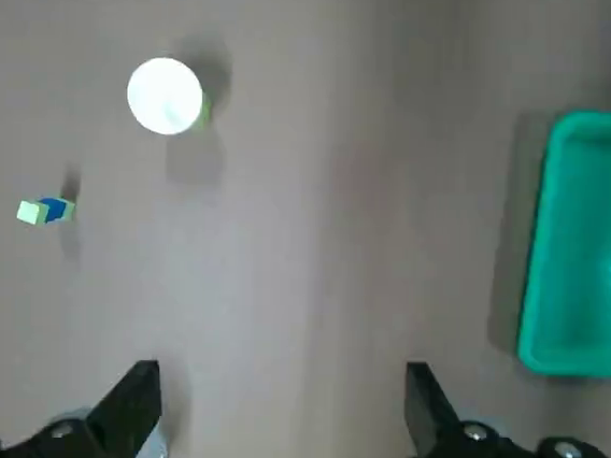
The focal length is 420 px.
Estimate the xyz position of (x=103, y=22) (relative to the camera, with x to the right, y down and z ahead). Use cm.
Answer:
(-24.2, -24.9, 50.0)

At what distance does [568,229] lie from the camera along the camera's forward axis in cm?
54.1

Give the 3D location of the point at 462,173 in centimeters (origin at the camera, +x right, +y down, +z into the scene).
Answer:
(19.9, -7.0, 53.0)

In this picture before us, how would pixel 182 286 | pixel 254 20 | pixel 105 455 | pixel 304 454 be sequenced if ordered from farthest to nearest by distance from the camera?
pixel 304 454, pixel 182 286, pixel 254 20, pixel 105 455

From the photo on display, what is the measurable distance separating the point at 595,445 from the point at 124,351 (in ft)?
2.204

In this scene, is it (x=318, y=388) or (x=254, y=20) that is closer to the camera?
(x=254, y=20)

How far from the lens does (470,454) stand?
0.087 m

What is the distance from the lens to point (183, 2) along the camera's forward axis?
19.62 inches

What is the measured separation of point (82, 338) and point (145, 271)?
129mm

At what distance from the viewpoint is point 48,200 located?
1.606 ft

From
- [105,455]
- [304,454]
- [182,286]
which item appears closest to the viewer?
[105,455]

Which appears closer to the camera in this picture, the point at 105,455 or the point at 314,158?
the point at 105,455

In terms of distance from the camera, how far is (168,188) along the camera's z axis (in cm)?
52.9

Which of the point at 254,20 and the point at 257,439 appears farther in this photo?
the point at 257,439

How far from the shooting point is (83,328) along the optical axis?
1.814 feet

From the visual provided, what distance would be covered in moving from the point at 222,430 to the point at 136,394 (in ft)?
1.689

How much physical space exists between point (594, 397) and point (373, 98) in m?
0.513

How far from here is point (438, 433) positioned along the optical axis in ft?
0.339

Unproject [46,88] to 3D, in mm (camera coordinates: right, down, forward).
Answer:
(-317, -172, 510)

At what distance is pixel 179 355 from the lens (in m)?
0.560

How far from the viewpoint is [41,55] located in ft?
1.656

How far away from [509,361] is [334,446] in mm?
270

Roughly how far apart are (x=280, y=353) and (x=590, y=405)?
441 mm
